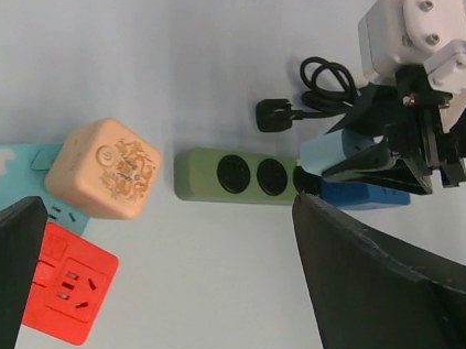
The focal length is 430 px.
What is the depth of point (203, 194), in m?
0.390
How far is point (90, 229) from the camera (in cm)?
36.3
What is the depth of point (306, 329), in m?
0.437
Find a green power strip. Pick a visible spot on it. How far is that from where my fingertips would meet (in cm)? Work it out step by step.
Where the fingertips would meet: pixel (166, 206), depth: about 14.9 cm
Green power strip: pixel (208, 174), depth: about 39.7 cm
Ahead = object depth - fingertip depth = 39.7 - 14.9 = 24.8 cm
Right of the fingertips: about 3.5 cm
Down from the fingertips: about 0.0 cm
Straight-line distance = sqrt(ahead^2 + right^2 + down^2) = sqrt(24.8^2 + 3.5^2 + 0.0^2) = 25.0 cm
